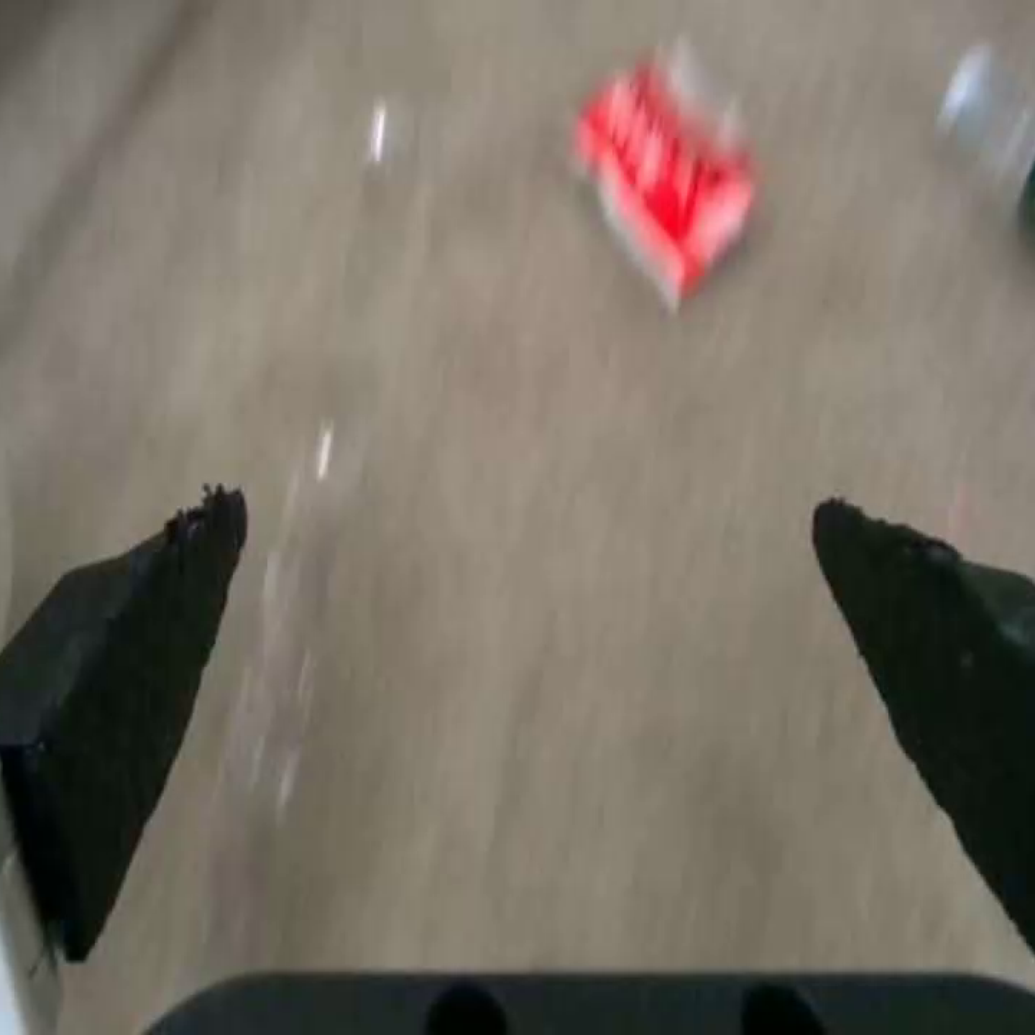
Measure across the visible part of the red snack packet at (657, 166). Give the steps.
True span ≈ 15.4 cm
Edge pixels: (598, 92), (725, 251)
Span in the image = √((725 - 598)² + (251 - 92)²) = 203 px
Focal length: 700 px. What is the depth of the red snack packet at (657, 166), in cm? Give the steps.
Distance from the camera = focal length · true span / span in the image = 700 · 15.4 / 203 = 53.1 cm
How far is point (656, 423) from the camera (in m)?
0.45
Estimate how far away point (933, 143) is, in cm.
54.8
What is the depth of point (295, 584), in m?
0.43
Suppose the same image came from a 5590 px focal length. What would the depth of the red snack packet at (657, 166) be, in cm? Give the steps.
Distance from the camera = focal length · true span / span in the image = 5590 · 15.4 / 203 = 424.1 cm
